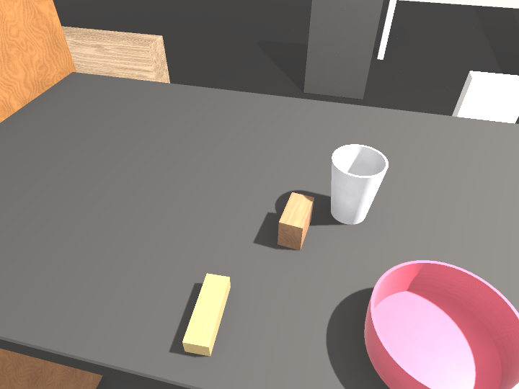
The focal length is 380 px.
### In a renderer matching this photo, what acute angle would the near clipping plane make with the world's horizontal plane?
48 deg

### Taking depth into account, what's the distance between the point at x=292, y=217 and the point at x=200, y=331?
16.2 centimeters

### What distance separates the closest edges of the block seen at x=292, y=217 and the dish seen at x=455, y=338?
10.0 centimeters

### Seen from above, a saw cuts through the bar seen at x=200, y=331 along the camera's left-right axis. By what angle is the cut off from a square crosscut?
10 deg

